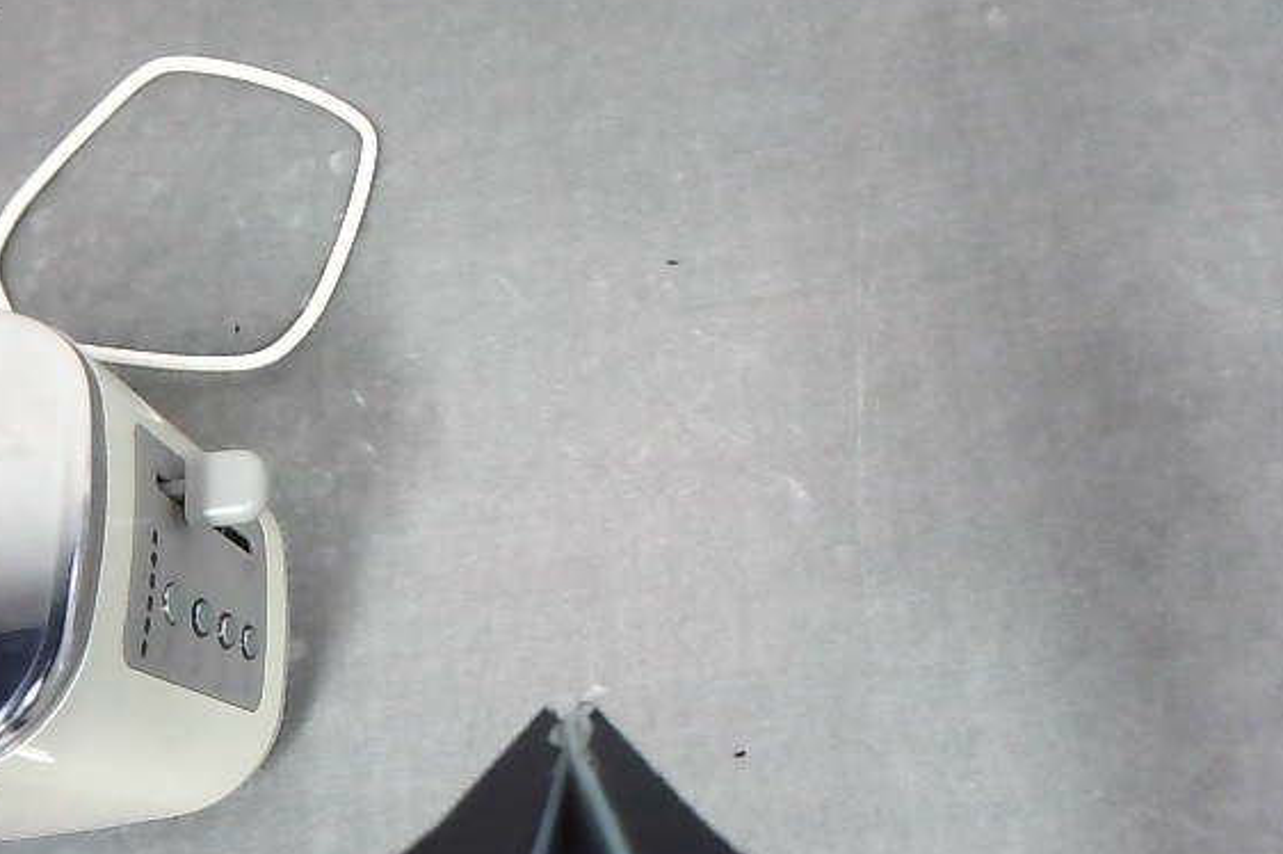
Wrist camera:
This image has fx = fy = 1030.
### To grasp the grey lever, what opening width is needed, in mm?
35

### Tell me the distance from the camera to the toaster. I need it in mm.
300

